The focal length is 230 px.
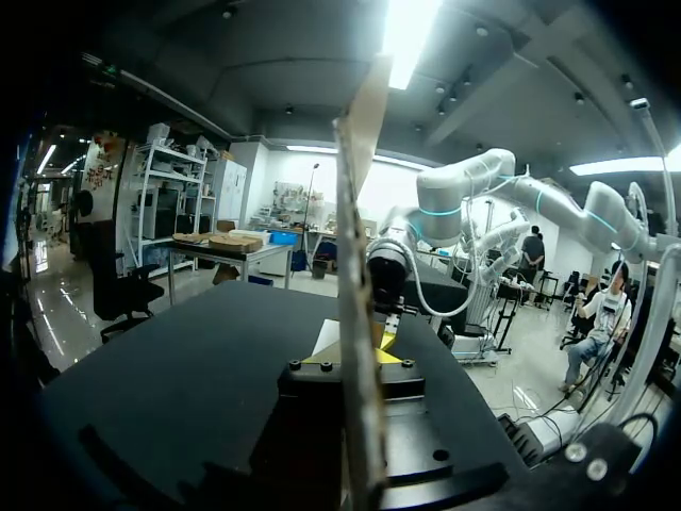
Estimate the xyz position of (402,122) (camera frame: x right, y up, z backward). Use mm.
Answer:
(1060, 2857, -3828)

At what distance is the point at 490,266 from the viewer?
1.646 meters

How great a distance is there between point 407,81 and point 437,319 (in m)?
2.114

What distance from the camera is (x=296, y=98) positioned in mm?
3263

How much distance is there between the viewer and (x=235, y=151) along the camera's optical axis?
147.52 inches

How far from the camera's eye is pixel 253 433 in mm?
194

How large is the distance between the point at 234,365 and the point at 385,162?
16.498 ft

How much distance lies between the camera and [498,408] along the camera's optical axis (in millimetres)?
1040

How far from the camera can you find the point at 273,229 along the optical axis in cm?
414.3

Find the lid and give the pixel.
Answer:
(356, 266)

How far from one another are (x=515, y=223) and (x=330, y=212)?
390.6cm

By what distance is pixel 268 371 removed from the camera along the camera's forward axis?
32.6 centimetres

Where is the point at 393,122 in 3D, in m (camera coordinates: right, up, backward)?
(0.882, 2.913, -3.935)

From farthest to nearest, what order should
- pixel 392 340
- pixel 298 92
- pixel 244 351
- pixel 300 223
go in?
pixel 300 223 > pixel 298 92 > pixel 244 351 > pixel 392 340

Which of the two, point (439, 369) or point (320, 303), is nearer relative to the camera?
point (439, 369)

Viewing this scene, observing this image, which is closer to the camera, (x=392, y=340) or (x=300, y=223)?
(x=392, y=340)

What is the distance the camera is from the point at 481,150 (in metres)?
3.978

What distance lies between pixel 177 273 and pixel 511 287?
4.123 meters
